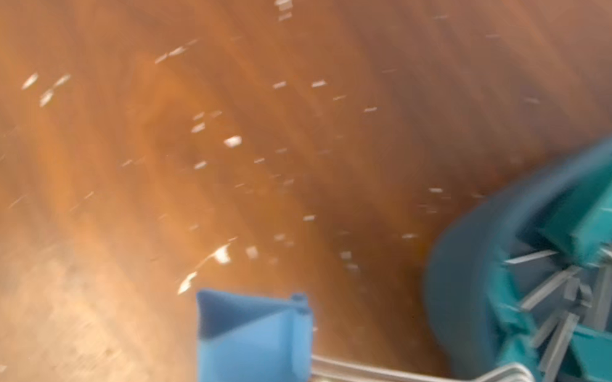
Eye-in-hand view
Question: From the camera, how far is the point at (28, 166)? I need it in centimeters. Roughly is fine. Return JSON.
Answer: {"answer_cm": 19}

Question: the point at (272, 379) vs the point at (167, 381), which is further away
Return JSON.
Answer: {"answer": "point at (167, 381)"}

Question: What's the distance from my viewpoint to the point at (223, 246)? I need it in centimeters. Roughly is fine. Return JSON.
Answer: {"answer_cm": 21}

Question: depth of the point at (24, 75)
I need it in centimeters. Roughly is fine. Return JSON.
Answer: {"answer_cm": 19}

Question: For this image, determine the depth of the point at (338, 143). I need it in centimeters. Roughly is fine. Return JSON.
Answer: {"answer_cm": 23}

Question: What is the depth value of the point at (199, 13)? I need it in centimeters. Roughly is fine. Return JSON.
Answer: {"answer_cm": 22}

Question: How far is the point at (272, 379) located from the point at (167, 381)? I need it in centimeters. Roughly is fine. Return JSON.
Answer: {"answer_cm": 13}

